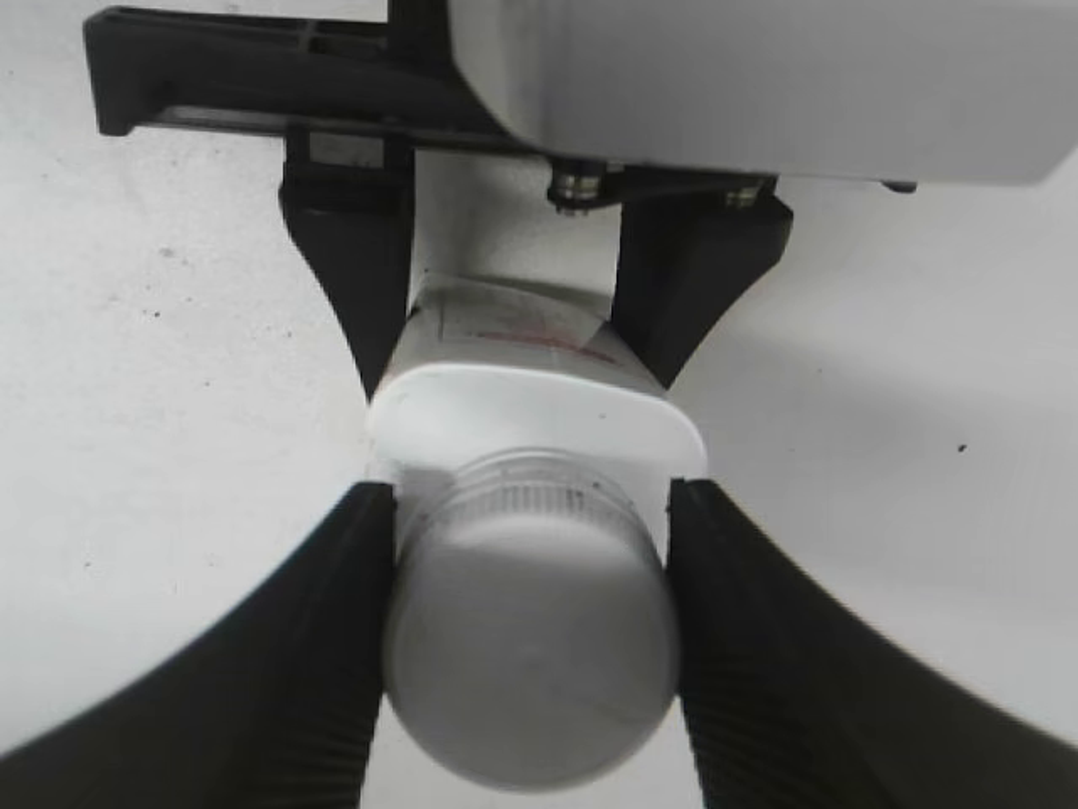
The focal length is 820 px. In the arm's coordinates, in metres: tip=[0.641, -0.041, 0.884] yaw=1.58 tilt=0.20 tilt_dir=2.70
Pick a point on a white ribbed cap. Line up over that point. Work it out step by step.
White ribbed cap: at (529, 648)
Where the gripper would land: (535, 547)
Gap right in the picture ≈ -0.003 m
Gap up in the picture ≈ -0.005 m
Picture right, in the arm's axes = (cos(yaw), sin(yaw)) = (cos(1.58), sin(1.58)) = (-0.009, 1.000)
Picture up, in the arm's axes = (-sin(yaw), cos(yaw)) = (-1.000, -0.009)
Move = gap right × picture right + gap up × picture up = -0.003 × (-0.009, 1.000) + (-0.005) × (-1.000, -0.009) = (0.005, -0.003) m
Target = tip + move = (0.641, -0.041) + (0.005, -0.003) = (0.646, -0.044) m
Distance to move = √(0.005² + (-0.003)²) = 0.006 m
Lined up before the move (within 0.02 m)? 0.006 < 0.02, so yes
